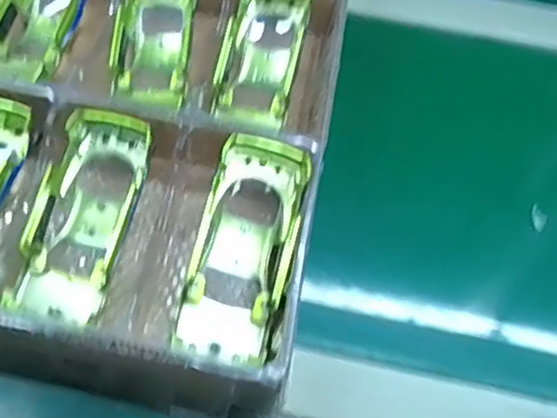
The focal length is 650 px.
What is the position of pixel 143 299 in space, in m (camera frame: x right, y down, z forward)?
(-0.078, 0.052, 0.366)

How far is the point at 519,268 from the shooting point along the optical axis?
0.768 meters

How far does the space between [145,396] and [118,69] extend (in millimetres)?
224

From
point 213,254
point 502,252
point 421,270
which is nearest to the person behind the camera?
point 213,254

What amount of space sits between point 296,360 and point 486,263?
1.575 feet

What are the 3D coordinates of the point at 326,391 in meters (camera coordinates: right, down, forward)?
(0.025, 0.100, 0.362)

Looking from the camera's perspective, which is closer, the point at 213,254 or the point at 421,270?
the point at 213,254

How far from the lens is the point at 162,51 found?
18.38 inches

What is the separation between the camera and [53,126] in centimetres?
37.8

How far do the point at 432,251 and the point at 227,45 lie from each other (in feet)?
1.634

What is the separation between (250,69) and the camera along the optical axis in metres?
0.464

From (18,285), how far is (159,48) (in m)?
0.206

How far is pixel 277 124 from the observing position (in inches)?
17.50

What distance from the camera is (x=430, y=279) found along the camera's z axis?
2.776 ft

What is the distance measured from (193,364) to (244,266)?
0.084 meters

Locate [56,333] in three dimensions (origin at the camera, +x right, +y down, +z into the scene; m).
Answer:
(-0.109, 0.062, 0.310)

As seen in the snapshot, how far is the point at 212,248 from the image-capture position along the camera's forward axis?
14.92 inches

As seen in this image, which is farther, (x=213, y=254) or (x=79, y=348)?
(x=213, y=254)

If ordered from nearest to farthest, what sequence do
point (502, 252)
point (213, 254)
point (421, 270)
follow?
point (213, 254), point (502, 252), point (421, 270)

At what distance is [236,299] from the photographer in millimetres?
374

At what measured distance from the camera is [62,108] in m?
0.382

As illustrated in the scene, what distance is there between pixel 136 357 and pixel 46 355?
0.168ft
